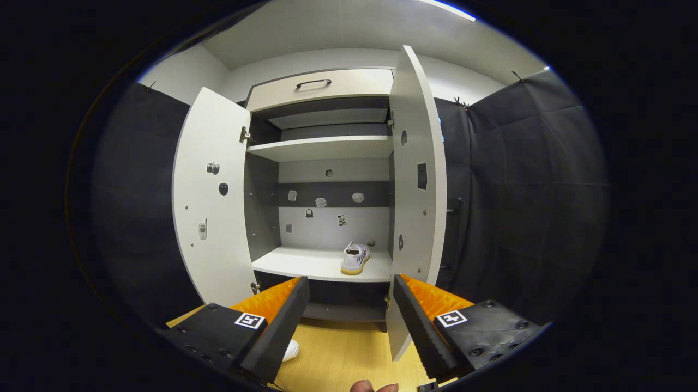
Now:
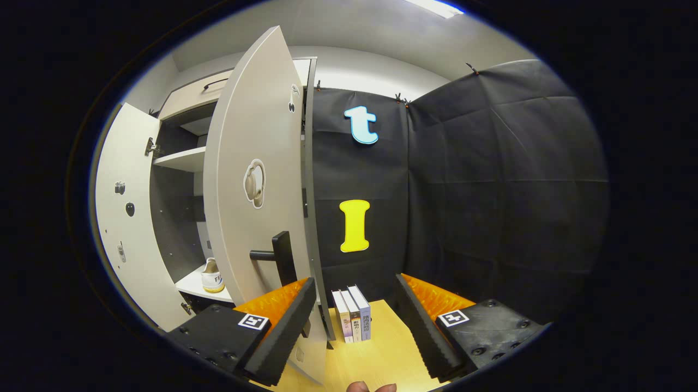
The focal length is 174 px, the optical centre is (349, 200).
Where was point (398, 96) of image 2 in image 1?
[457, 99]
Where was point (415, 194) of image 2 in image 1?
[477, 193]
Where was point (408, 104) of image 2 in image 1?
[467, 107]
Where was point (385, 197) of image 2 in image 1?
[450, 195]
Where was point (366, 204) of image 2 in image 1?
hidden
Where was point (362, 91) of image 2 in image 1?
hidden
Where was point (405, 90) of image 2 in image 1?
[463, 94]
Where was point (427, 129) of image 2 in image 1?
[487, 132]
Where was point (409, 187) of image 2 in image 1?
[471, 186]
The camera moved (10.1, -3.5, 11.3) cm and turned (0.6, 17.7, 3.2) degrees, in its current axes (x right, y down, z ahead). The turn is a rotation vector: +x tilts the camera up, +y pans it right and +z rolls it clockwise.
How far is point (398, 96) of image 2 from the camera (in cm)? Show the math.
In image 1: (457, 99)
Lens distortion: too large to triangulate
Estimated depth ~ 104.5 cm
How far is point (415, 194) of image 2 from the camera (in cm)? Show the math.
In image 1: (477, 193)
Lens distortion: too large to triangulate
Estimated depth ~ 101.2 cm
